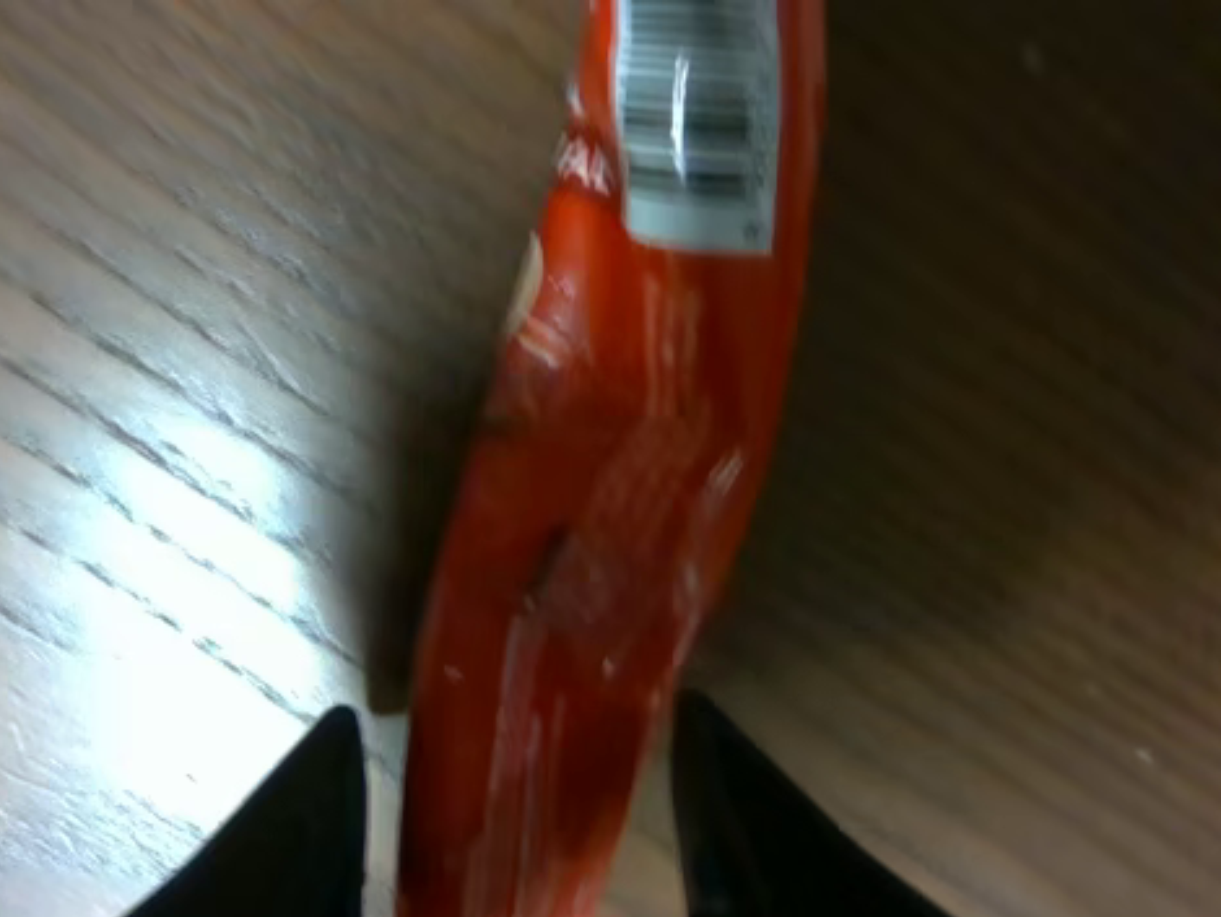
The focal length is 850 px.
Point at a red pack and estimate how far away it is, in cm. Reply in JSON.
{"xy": [648, 339], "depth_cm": 7.9}
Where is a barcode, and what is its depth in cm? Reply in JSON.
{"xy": [694, 42], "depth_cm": 6.8}
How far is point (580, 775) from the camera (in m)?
0.091
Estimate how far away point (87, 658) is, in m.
0.102
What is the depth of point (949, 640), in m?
0.105
